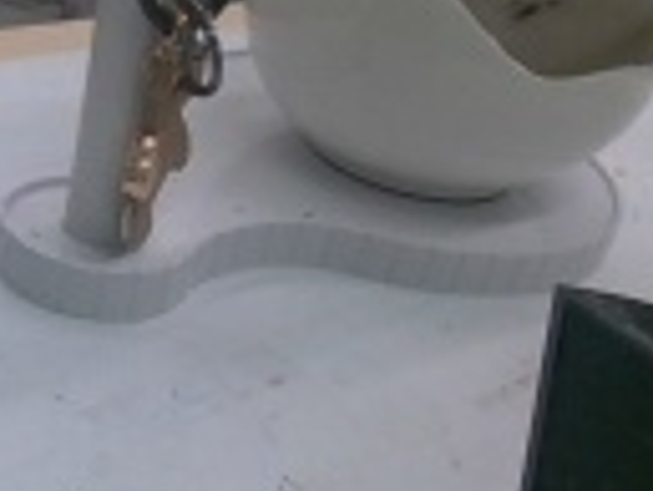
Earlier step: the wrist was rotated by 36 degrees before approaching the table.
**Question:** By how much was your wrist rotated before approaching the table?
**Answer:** 36 degrees

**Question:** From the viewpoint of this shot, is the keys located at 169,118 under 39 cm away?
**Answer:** yes

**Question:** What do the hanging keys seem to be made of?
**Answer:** Metal

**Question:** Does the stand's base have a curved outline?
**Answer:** Yes, it does

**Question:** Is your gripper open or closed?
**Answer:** I can't tell, because only one dark piece that may be part of the gripper is visible at the lower right.

